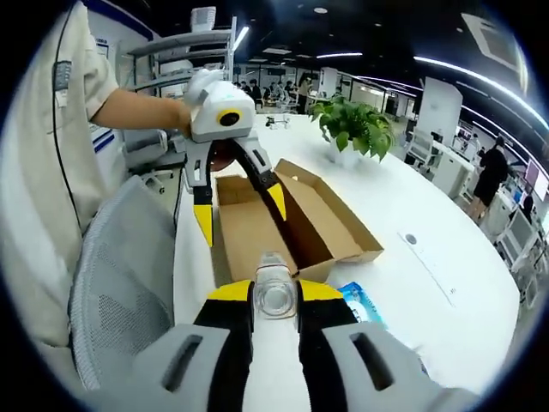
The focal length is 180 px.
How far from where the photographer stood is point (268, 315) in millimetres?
98

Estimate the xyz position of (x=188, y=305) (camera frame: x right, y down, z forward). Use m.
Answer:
(-0.153, 0.181, 0.256)

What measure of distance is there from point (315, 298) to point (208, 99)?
0.634ft

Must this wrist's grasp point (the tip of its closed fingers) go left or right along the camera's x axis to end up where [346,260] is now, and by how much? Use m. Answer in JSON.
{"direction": "right", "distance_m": 0.107}

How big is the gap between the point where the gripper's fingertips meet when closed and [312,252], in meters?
0.198

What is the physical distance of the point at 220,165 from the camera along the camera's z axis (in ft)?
0.835

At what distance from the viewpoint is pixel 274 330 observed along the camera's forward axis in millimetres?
239

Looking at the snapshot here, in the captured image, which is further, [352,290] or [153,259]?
[153,259]

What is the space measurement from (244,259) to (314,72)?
7052mm

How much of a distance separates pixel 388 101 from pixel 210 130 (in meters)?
6.876

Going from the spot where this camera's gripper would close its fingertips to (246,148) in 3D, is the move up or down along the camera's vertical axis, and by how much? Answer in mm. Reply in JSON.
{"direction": "up", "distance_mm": 127}

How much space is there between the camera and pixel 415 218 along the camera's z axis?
481 millimetres

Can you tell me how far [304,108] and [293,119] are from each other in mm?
4930

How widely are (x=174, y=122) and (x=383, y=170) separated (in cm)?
87.8

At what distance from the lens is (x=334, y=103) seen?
0.581 metres

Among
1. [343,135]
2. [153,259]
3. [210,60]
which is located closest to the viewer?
[153,259]

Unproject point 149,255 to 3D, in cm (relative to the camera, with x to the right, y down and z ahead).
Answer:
(-26.9, 11.3, 30.8)

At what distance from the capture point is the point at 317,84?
5.375m

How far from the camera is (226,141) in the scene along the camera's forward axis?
228 millimetres

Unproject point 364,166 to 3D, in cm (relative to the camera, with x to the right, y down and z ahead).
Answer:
(41.7, -16.8, 76.5)

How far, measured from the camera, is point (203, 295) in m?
0.277

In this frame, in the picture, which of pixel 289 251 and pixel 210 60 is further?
pixel 210 60

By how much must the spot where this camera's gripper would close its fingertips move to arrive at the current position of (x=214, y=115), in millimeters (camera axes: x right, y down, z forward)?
(-74, -146, 38)

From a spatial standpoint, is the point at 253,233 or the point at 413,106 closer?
the point at 253,233

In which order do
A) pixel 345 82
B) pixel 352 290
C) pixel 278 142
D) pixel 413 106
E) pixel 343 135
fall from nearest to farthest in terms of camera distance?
pixel 352 290 < pixel 343 135 < pixel 278 142 < pixel 413 106 < pixel 345 82

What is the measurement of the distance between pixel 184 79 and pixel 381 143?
108.06 inches

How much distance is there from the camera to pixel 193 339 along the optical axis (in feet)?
0.157
